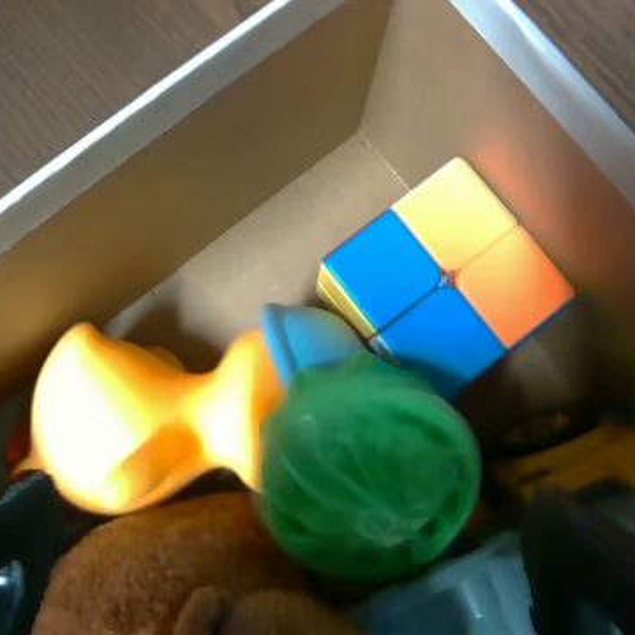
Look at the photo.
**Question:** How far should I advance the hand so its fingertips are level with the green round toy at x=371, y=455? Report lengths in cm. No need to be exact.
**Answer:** 3 cm.

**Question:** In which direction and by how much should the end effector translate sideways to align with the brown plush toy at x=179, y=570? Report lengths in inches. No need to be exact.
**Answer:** Left by 1 in.

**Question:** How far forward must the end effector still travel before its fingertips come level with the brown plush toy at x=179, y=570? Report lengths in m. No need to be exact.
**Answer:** 0.02 m.

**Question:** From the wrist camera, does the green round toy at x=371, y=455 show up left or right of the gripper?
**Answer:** Right.

